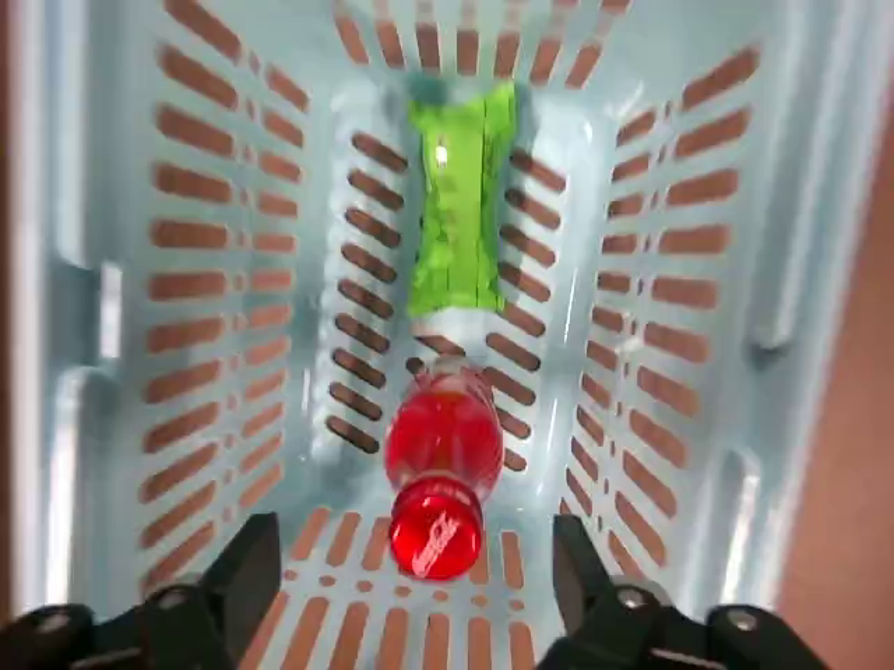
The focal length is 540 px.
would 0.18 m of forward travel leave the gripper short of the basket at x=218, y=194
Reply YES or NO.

NO.

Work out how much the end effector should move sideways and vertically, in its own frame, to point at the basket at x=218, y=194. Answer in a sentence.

The sideways and vertical offset from the gripper's axis to the basket at x=218, y=194 is 0.087 m to the left and 0.105 m up.

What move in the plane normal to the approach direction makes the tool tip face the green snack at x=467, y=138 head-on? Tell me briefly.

Roughly 0.017 m to the right and 0.142 m up.

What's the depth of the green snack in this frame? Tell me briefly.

Maybe 0.277 m.

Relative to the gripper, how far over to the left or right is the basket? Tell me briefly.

Something like 0.087 m to the left.

